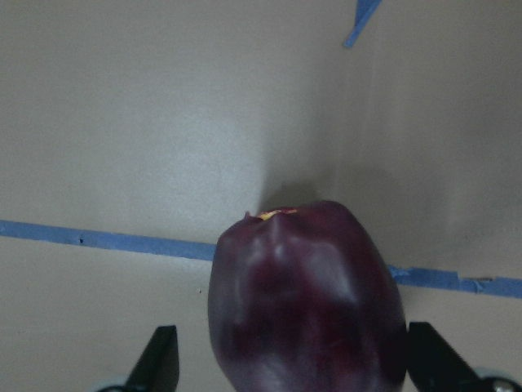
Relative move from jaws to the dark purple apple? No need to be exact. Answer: Right by 0.00 m, then up by 0.02 m, then back by 0.03 m
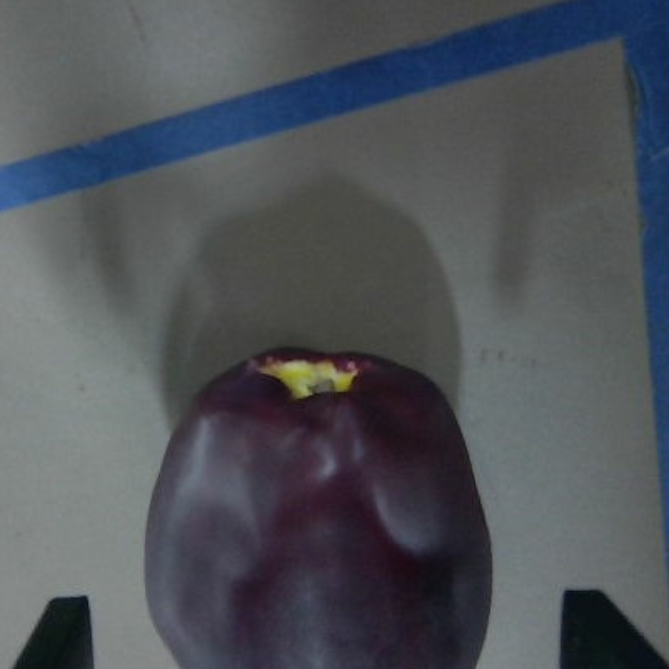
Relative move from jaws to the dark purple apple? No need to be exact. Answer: Left by 0.00 m, then up by 0.02 m, then back by 0.01 m
